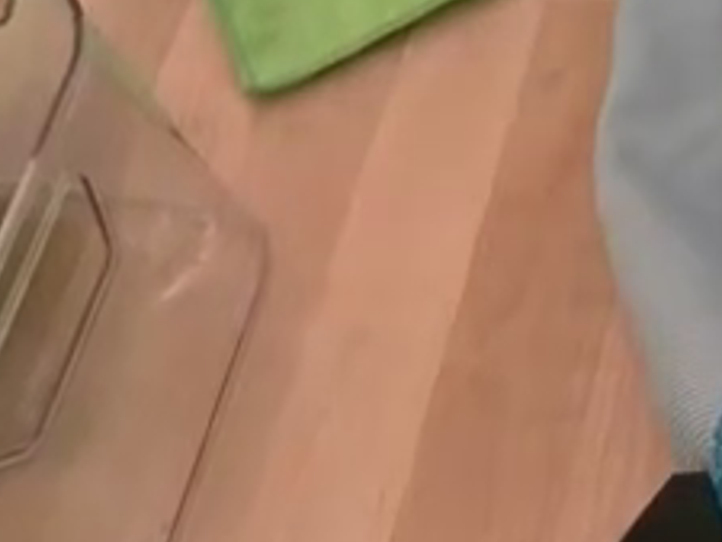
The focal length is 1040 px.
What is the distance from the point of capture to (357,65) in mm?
376

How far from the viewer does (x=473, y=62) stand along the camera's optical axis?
35.5cm

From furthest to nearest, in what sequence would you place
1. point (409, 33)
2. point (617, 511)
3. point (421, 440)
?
point (409, 33) → point (421, 440) → point (617, 511)

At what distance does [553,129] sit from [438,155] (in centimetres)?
3.9

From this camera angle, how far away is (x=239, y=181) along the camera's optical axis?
376 mm

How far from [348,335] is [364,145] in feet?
0.223

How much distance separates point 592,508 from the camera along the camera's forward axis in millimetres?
274

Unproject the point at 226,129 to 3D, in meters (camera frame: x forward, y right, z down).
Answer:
(0.388, -0.044, -0.048)

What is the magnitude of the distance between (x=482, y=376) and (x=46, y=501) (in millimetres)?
144

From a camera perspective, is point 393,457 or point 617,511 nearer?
point 617,511

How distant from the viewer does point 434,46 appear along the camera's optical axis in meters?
0.365

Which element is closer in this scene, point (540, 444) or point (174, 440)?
point (540, 444)

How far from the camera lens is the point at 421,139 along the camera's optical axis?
35.1 cm

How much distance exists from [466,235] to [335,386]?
61 mm

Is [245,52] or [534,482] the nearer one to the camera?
[534,482]

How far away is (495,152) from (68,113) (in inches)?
5.09

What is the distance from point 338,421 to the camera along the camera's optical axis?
319 millimetres

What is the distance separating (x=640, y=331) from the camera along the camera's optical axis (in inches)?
11.19

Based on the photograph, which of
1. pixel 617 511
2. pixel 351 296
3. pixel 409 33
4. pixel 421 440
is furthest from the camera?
pixel 409 33

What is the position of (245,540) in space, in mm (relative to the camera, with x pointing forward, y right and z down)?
(315, -32, 79)

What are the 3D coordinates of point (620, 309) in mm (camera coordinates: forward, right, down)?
(294, 75, 11)

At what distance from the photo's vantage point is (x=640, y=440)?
276 mm

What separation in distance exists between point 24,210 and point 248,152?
0.436 feet
